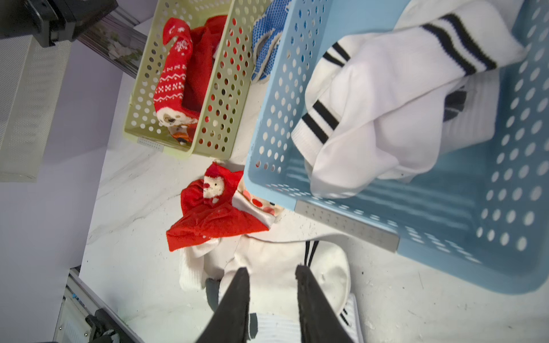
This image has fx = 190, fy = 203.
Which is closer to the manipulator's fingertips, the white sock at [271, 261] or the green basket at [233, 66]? Pretty sure it's the white sock.
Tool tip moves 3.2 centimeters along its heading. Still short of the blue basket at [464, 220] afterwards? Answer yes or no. Yes
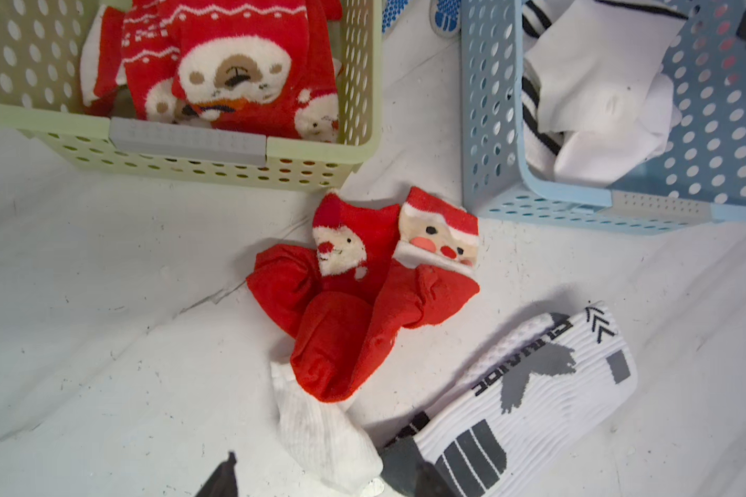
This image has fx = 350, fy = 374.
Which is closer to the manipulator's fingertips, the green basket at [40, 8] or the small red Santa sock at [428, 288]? Pretty sure it's the small red Santa sock.
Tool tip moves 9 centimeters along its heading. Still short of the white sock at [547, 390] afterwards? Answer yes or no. Yes
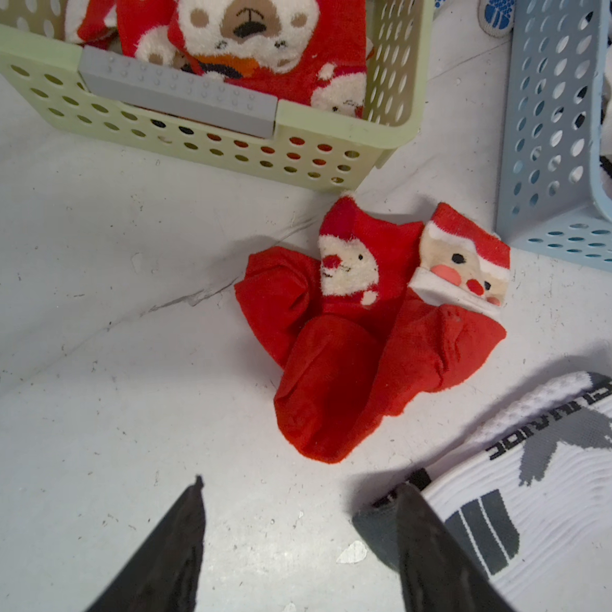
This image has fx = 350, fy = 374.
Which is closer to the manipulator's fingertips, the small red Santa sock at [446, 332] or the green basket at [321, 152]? Pretty sure it's the small red Santa sock.
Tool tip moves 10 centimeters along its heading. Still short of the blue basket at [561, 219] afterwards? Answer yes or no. Yes
